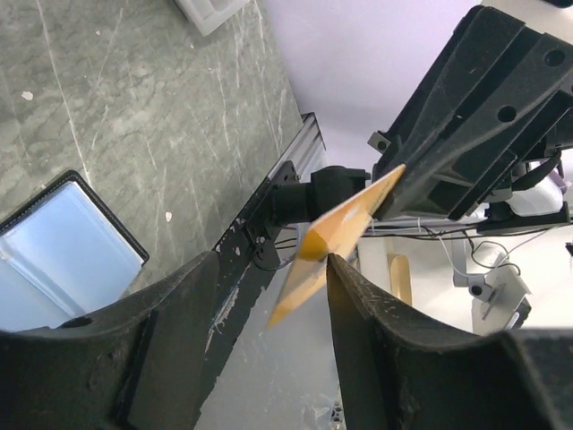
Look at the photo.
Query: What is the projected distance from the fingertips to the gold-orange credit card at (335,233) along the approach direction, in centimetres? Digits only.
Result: 0.6
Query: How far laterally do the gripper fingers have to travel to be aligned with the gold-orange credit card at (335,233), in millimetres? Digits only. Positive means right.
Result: 19
